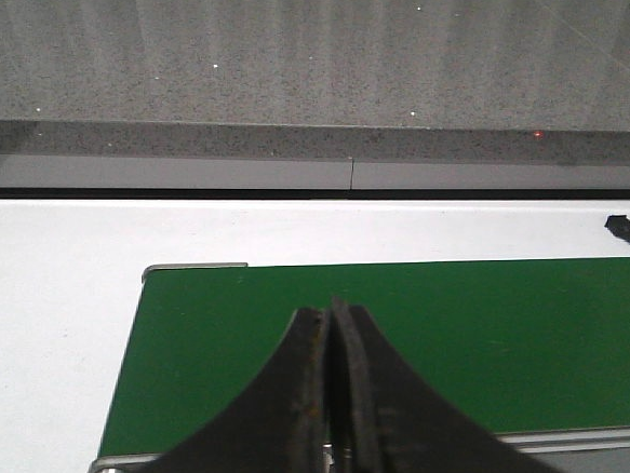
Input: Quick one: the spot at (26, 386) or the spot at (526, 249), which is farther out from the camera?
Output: spot at (526, 249)
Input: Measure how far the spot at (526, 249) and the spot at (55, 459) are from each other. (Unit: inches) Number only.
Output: 18
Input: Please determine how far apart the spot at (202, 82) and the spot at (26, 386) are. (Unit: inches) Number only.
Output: 15
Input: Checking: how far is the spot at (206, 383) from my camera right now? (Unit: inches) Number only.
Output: 13
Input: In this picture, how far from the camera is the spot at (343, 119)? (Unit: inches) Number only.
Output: 22
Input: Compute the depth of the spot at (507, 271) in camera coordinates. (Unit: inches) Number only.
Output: 17
